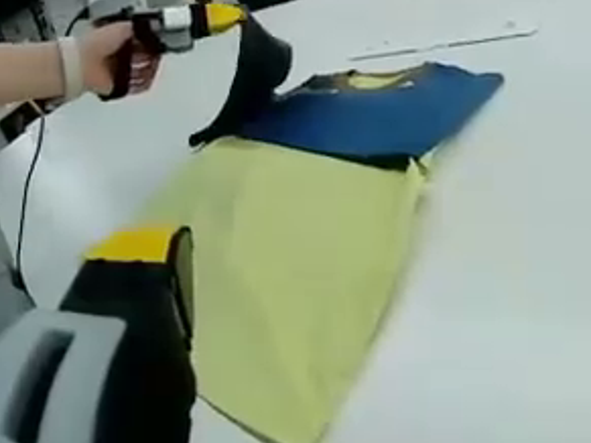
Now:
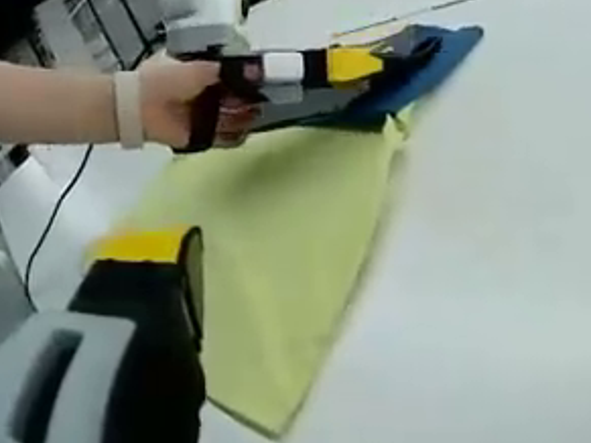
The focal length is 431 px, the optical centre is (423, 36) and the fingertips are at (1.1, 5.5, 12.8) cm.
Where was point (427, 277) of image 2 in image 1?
[449, 320]
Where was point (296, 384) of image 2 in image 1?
[320, 412]
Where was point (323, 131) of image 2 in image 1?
[344, 162]
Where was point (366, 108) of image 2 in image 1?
[388, 146]
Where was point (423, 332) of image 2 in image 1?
[445, 370]
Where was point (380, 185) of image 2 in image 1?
[404, 229]
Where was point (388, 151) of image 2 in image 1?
[412, 194]
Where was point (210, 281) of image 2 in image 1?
[201, 286]
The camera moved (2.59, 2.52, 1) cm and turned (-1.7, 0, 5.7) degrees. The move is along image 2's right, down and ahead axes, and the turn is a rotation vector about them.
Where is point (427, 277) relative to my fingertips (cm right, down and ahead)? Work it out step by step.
In image 1: (449, 320)
Lens distortion: too large to triangulate
Depth by eye ≈ 18.9 cm
Right of the camera ≈ 0.2 cm
Down from the camera ≈ 11.9 cm
From the fingertips = (right, down, depth) - fingertips = (0.2, 11.9, 18.9) - (1.1, 5.5, 12.8) = (-0.9, 6.4, 6.1) cm
Is that point where the fingertips would close? no
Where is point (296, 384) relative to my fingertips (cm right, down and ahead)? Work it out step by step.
In image 1: (320, 412)
Lens distortion: too large to triangulate
Depth by eye ≈ 14.5 cm
Right of the camera ≈ -5.9 cm
Down from the camera ≈ 16.2 cm
From the fingertips = (right, down, depth) - fingertips = (-5.9, 16.2, 14.5) - (1.1, 5.5, 12.8) = (-7.0, 10.7, 1.7) cm
Is that point where the fingertips would close? no
